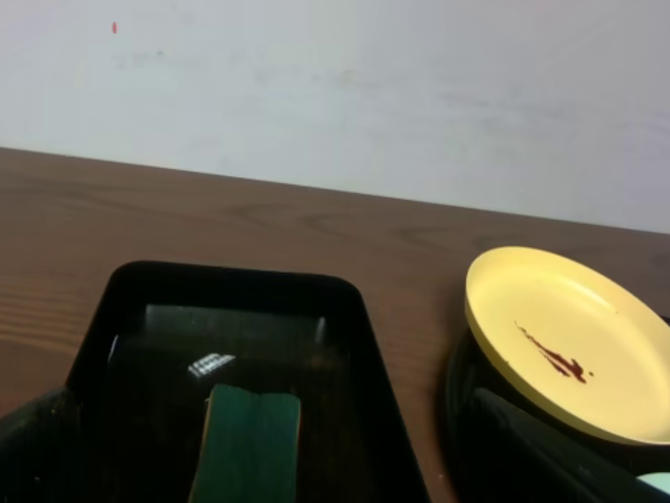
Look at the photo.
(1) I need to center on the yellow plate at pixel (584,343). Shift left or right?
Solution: right
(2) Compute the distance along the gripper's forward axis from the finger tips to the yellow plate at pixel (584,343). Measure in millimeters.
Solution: 222 mm
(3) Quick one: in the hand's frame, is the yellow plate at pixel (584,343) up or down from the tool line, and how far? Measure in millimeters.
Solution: down: 152 mm
